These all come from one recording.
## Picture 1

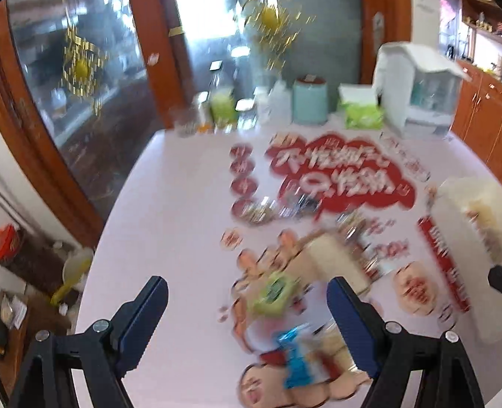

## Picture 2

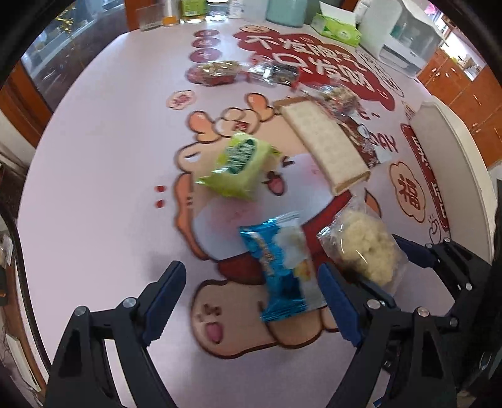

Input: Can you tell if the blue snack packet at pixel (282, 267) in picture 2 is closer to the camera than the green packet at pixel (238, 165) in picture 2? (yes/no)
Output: Yes.
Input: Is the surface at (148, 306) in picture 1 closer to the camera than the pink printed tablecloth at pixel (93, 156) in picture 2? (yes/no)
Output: Yes.
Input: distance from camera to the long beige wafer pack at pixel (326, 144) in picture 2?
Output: About 176 mm.
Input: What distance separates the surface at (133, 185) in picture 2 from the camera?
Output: About 155 mm.
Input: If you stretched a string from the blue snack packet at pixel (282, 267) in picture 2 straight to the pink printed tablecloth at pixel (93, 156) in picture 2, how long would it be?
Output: About 225 mm.
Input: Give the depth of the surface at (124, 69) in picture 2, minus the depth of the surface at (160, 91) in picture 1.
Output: -391 mm.
